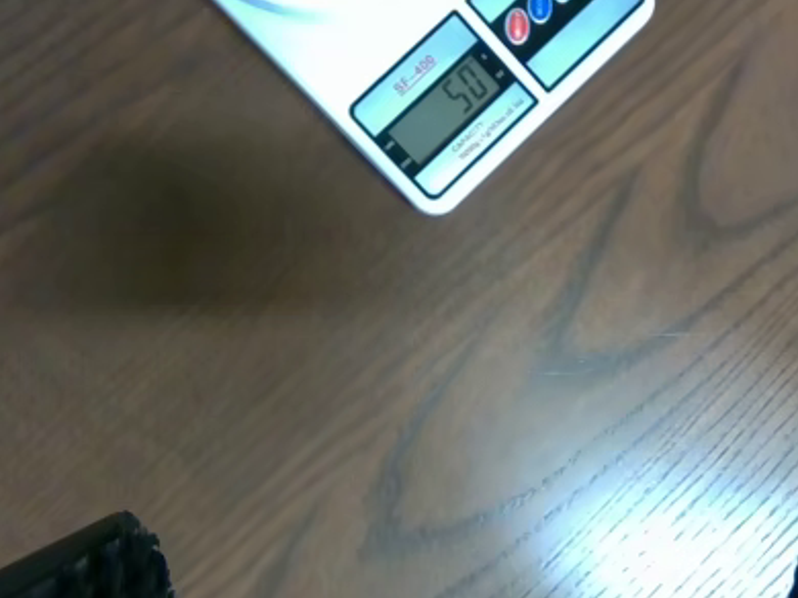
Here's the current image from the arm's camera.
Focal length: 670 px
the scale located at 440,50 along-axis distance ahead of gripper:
0.250 metres.
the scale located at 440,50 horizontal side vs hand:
Left.
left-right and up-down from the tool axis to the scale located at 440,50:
Left 0.019 metres, up 0.054 metres.
